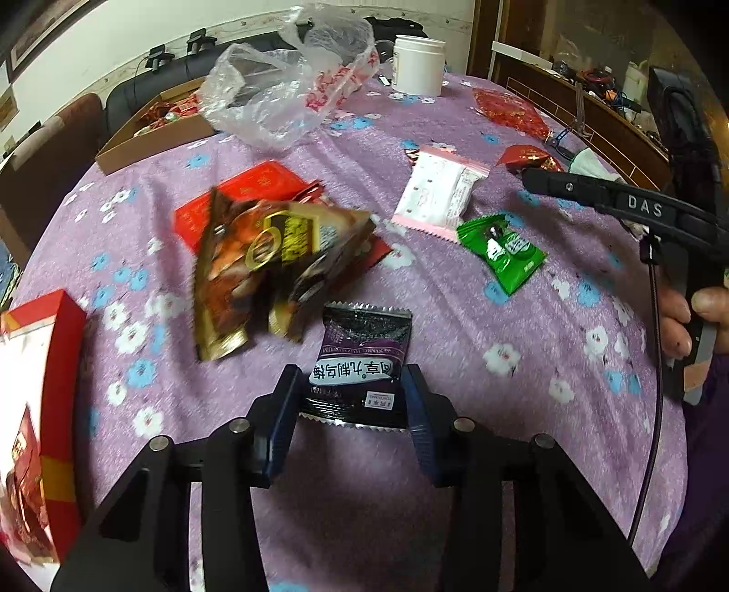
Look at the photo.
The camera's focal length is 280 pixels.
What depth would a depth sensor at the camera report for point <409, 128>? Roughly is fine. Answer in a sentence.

The estimated depth of point <409, 128> from the camera is 0.27 m.

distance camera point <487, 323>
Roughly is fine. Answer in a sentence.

Point <487, 323> lies at roughly 0.14 m from the camera.

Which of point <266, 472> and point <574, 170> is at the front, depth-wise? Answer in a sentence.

Of point <266, 472> and point <574, 170>, the camera is closer to point <266, 472>.

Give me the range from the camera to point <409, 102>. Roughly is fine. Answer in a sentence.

The camera is separated from point <409, 102> by 0.32 m.

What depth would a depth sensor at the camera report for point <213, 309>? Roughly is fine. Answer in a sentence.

The camera is separated from point <213, 309> by 0.12 m.

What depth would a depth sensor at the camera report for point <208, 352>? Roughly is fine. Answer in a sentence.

Looking through the camera, point <208, 352> is about 0.13 m away.

